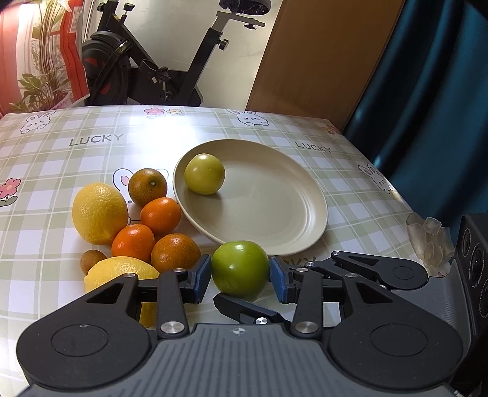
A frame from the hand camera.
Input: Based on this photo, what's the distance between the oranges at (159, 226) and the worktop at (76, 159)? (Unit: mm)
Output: about 181 mm
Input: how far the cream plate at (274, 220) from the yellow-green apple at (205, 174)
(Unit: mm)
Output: about 97 mm
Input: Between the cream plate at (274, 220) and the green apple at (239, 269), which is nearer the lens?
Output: the green apple
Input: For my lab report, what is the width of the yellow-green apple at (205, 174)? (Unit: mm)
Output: about 45 mm
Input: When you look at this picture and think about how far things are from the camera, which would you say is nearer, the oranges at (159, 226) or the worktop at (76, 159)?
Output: the oranges
